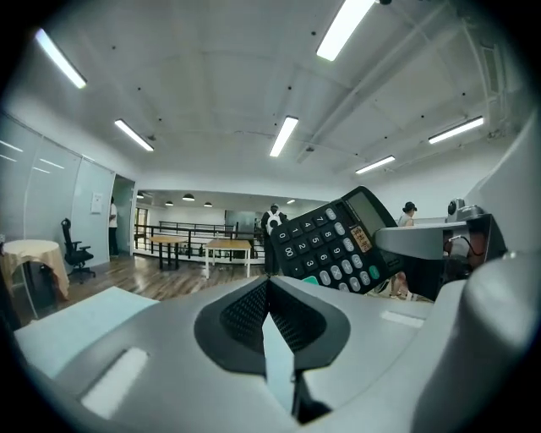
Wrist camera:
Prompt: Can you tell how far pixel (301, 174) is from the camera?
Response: ~407.5 cm

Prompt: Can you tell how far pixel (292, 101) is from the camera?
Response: ~196.3 cm

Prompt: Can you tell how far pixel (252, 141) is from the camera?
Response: ~325.3 cm

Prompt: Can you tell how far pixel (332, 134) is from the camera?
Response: ~257.2 cm

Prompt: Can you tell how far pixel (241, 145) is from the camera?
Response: ~344.5 cm

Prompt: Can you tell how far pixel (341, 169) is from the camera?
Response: ~411.9 cm

